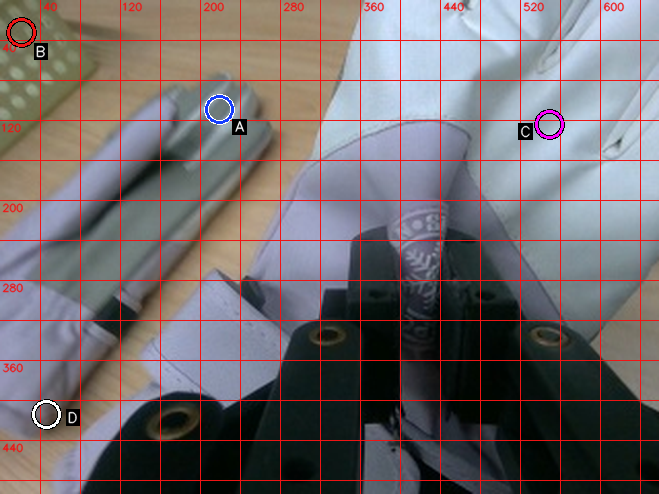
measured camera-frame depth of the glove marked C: 9.7 cm
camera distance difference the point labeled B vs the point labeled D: 14.1 cm
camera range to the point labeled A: 31.5 cm
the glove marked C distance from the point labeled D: 24.1 cm
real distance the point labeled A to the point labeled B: 17.7 cm
